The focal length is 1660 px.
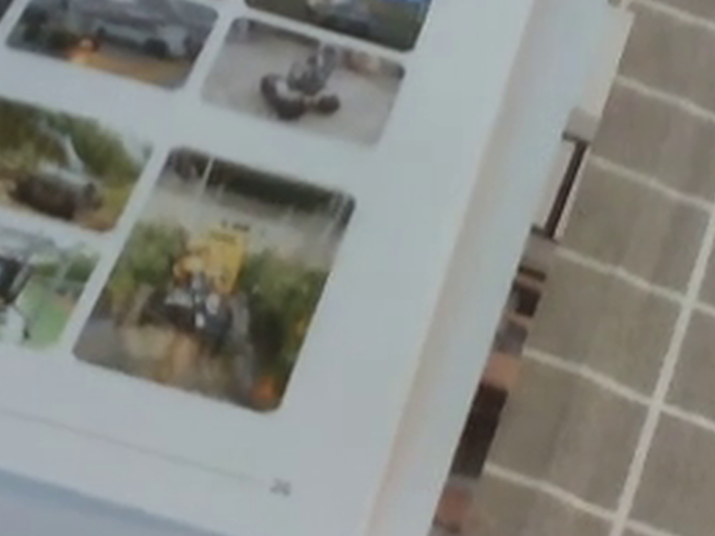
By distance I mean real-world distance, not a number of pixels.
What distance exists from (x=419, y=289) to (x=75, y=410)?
0.076m

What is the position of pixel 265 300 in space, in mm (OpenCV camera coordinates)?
(-18, 7, 330)

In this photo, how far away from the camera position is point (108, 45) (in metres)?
0.368

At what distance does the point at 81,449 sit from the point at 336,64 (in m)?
0.118

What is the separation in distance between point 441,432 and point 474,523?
5.3 centimetres

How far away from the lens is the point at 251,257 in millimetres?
336

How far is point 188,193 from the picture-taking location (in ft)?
1.129

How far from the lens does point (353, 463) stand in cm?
31.0

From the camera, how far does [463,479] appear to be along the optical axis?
391 millimetres

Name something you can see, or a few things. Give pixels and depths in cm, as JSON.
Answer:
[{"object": "book", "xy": [103, 105], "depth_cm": 35.6}]

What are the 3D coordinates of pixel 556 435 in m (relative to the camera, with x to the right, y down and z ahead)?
(0.049, 0.042, 0.409)

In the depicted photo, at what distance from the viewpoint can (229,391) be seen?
1.031ft

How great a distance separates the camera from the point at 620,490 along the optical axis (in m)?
0.403

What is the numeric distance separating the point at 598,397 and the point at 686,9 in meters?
0.158

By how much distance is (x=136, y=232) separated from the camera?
336 mm

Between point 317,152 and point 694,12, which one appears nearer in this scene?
point 317,152
